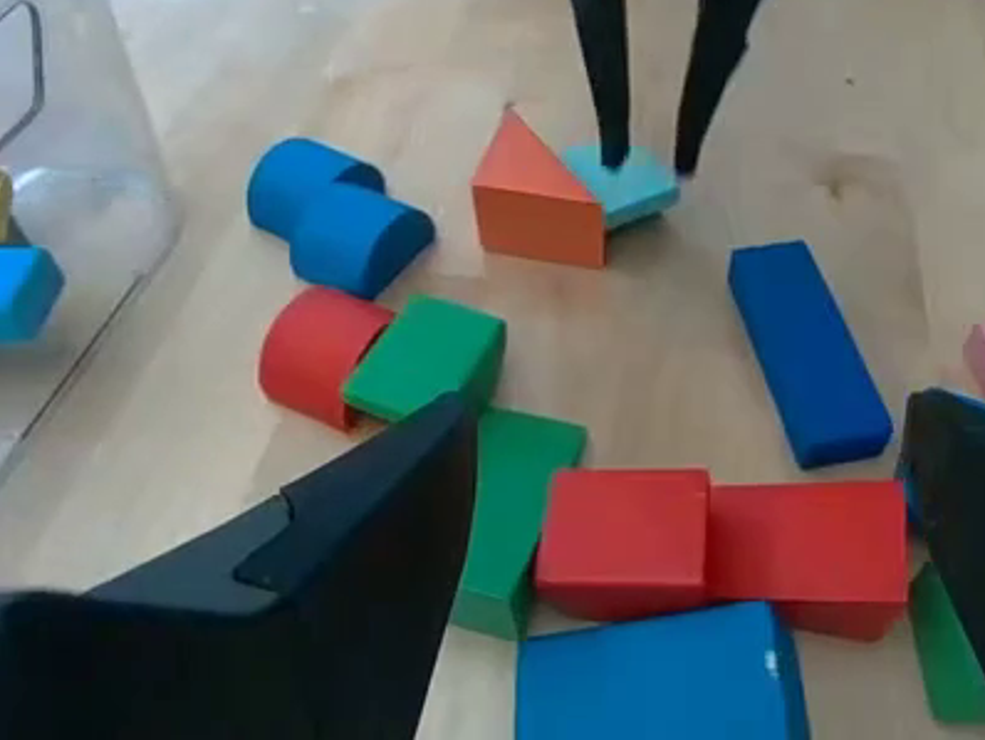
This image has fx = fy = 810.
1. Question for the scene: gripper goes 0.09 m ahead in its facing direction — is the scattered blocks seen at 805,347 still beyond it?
Yes
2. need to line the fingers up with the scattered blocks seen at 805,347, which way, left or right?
Right, judging by the image.
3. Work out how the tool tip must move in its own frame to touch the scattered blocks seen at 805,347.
Go 0.044 m right, 0.033 m down and 0.112 m forward.
